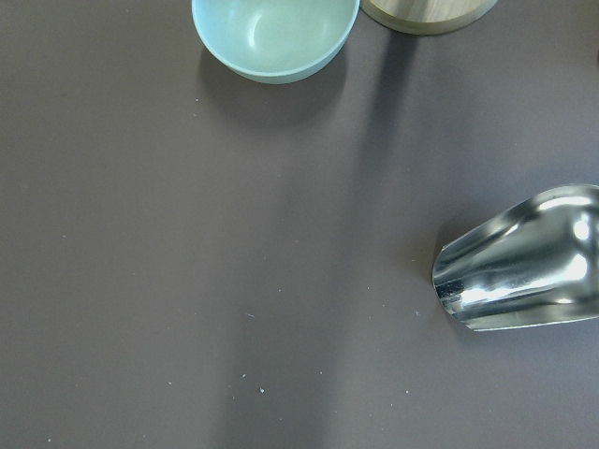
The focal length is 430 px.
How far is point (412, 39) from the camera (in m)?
0.389
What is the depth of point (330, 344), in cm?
36.1
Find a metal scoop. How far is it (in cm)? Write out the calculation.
Position in the image: (522, 270)
Opposite edges: (512, 207), (526, 325)
Span in pixels = √((526 - 512)² + (325 - 207)²) = 119 px
Actual span ≈ 9.0 cm
Distance from the camera = focal length · actual span / span in pixels = 430 · 9.0 / 119 = 32.5 cm
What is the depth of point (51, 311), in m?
0.388
